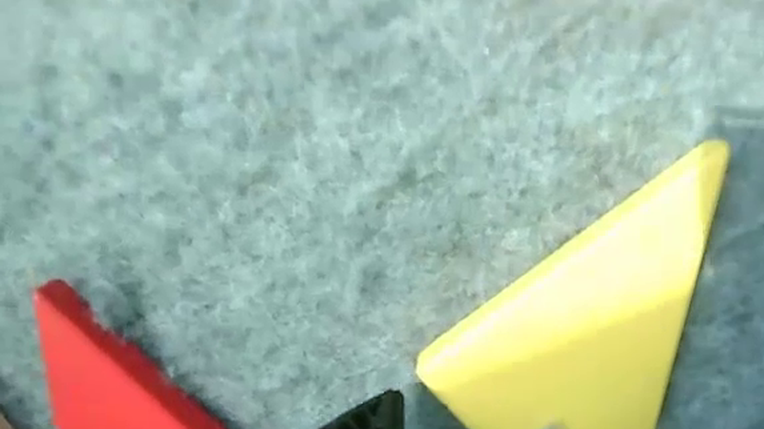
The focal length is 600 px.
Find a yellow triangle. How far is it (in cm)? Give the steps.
Position in the image: (555, 371)
Endpoints: (482, 307), (673, 359)
Span in the image = sqrt((673 - 482)^2 + (359 - 307)^2) = 198 px
True span ≈ 3.8 cm
Depth = focal length * true span / span in the image = 600 * 3.8 / 198 = 11.5 cm
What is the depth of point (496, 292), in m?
0.120
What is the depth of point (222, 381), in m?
0.130
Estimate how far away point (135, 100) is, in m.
0.109
